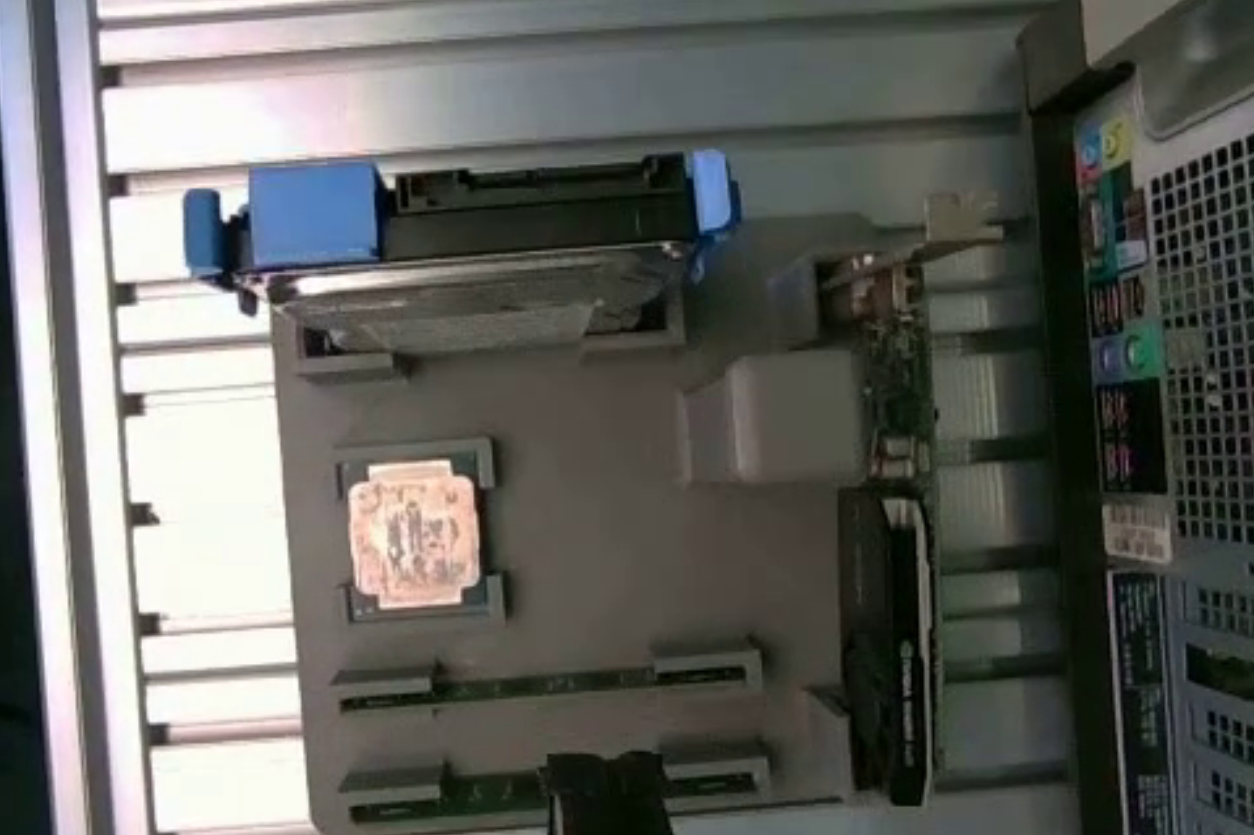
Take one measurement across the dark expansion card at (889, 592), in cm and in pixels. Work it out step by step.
Physical size ≈ 15.5 cm
Endpoints: (880, 271), (895, 802)
Size in pixels = √((895 - 880)² + (802 - 271)²) = 531 px
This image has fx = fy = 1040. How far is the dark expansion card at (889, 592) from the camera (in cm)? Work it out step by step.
Distance = focal length · physical size / size in pixels = 1040 · 15.5 / 531 = 30.4 cm
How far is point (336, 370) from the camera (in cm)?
32.7
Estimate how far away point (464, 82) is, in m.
0.373
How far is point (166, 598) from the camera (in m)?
0.371
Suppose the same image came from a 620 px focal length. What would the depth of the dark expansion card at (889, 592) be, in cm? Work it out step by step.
Distance = focal length · physical size / size in pixels = 620 · 15.5 / 531 = 18.1 cm
